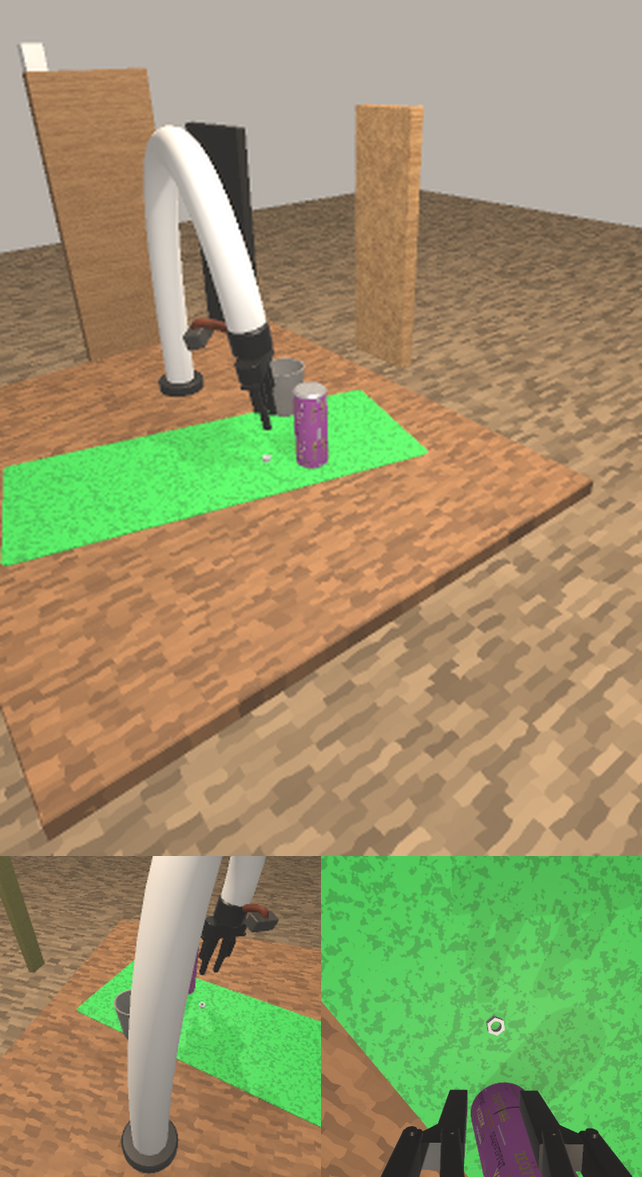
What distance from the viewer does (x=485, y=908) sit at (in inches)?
8.49

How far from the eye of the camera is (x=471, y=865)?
207mm

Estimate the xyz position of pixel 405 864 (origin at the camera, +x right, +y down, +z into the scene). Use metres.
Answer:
(-0.051, -0.102, 0.200)

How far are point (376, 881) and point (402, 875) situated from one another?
0.018m

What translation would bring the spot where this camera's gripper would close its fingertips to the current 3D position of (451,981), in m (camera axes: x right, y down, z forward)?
(-0.029, -0.070, 0.066)

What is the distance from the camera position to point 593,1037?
0.256m

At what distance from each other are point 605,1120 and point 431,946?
22.0cm

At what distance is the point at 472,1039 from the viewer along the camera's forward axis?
239 millimetres

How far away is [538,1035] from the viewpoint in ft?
0.812

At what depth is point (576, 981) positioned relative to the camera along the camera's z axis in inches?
9.48

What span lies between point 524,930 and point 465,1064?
0.114 meters

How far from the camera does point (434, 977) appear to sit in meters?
0.222

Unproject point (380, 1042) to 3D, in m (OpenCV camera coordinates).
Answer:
(-0.077, 0.020, 0.228)

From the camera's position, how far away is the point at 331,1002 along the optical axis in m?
0.215

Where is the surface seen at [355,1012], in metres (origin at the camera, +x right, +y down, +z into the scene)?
(-0.093, -0.003, 0.219)

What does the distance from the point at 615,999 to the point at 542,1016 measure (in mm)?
63

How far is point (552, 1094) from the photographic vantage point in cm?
26.4

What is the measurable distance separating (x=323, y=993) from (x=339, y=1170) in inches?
6.02

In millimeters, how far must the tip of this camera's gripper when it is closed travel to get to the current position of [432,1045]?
91

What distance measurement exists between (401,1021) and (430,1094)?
66mm
